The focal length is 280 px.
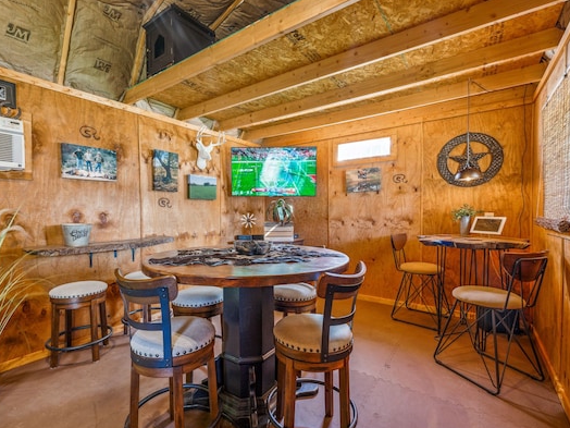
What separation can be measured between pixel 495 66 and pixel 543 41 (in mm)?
565

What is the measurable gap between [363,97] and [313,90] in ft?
2.03

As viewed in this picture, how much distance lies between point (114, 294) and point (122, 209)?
914mm

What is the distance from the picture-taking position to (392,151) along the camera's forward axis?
3.90m

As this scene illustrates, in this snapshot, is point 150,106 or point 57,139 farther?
point 150,106

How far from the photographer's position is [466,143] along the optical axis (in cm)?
344

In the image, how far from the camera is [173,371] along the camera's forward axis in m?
1.23

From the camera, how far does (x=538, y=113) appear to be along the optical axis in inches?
114

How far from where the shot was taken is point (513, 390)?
2.05 m

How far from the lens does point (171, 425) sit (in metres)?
1.59

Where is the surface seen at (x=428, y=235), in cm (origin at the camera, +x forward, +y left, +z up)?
(344, -168, -26)

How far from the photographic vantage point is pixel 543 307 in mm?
2649

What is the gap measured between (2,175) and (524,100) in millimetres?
5016

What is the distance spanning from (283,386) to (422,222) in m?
2.87

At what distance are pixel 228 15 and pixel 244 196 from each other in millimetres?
2355

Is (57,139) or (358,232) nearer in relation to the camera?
(57,139)

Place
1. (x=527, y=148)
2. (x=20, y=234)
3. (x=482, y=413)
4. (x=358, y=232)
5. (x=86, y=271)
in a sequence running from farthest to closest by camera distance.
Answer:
(x=358, y=232) → (x=527, y=148) → (x=86, y=271) → (x=20, y=234) → (x=482, y=413)

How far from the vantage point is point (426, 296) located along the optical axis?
3683mm

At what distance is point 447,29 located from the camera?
214 centimetres

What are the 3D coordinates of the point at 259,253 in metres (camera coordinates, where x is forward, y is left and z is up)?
(1.97, 0.19, -0.28)

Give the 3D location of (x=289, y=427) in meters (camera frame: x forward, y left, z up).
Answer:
(1.29, -0.02, -0.99)

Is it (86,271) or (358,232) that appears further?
(358,232)

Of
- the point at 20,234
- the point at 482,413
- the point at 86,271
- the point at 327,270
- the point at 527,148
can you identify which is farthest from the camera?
the point at 527,148
